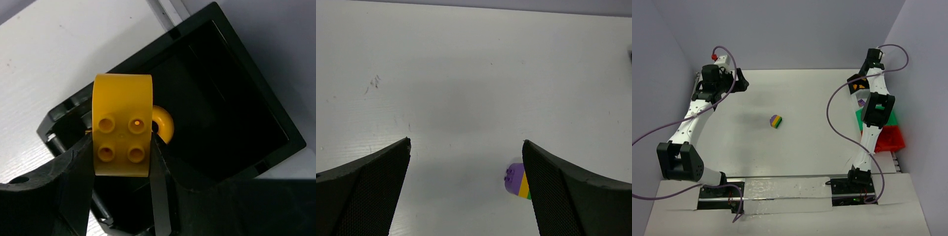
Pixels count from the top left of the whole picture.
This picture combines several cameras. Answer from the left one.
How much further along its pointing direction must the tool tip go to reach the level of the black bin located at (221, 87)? ~0.082 m
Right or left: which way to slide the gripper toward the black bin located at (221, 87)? right
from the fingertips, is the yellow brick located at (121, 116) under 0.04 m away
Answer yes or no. yes
